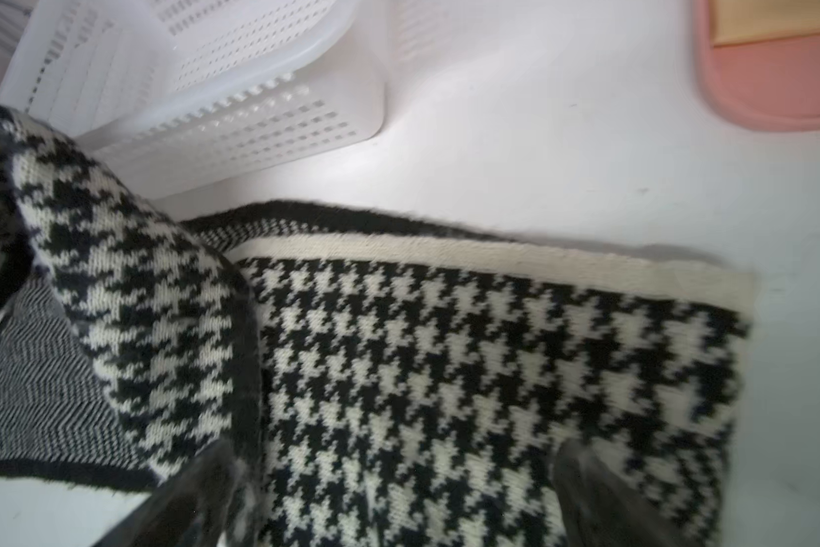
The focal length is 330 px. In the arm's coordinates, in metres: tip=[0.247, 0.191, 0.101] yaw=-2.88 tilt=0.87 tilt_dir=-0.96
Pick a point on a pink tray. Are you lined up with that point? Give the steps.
Pink tray: at (780, 85)
Spot straight below the gripper: (449, 431)
Error right in the picture ≈ 0.166 m
Error up in the picture ≈ 0.148 m
Picture right, in the arm's axes = (cos(yaw), sin(yaw)) = (cos(-2.88), sin(-2.88)) = (-0.966, -0.259)
Picture up, in the arm's axes = (-sin(yaw), cos(yaw)) = (0.259, -0.966)
Move = error right × picture right + error up × picture up = 0.166 × (-0.966, -0.259) + 0.148 × (0.259, -0.966) = (-0.122, -0.186) m
Goal = tip + move = (0.247, 0.191) + (-0.122, -0.186) = (0.125, 0.005) m
Length of the move = √((-0.122)² + (-0.186)²) = 0.222 m
Lined up (within 0.02 m)? 0.222 ≥ 0.02, so no
